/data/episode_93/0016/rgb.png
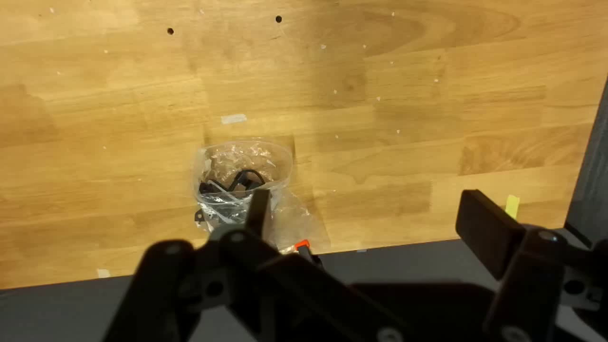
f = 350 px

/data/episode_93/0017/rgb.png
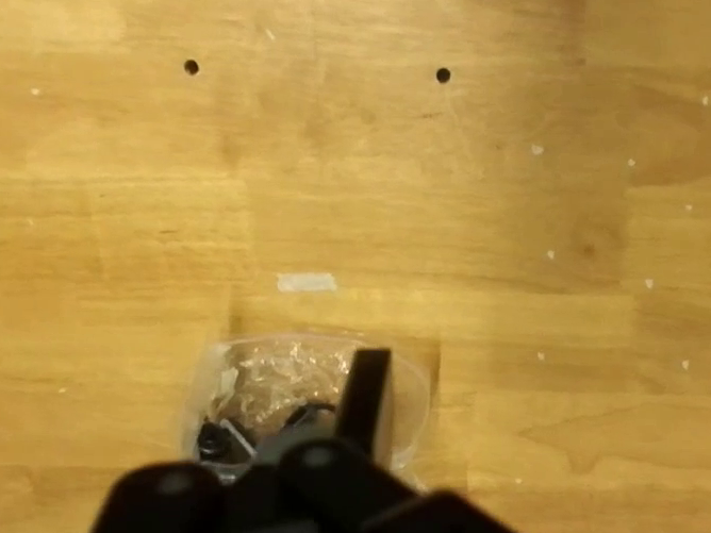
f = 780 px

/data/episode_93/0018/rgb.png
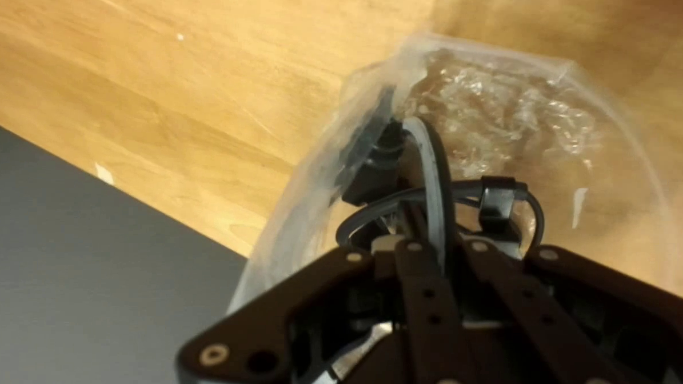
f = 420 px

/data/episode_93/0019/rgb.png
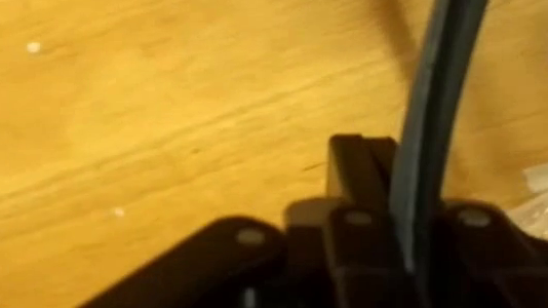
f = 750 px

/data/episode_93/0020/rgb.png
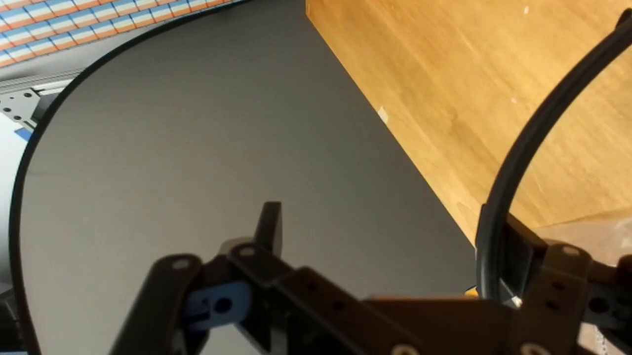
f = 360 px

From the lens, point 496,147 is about 359 millimetres away.
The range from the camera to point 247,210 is 756 millimetres.
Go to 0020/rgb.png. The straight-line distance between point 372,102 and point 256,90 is 384 millimetres.
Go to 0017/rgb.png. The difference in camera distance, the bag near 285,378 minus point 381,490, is 472 millimetres.
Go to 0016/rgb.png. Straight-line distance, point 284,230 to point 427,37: 398 millimetres.
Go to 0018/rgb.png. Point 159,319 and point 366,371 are 644 millimetres apart.
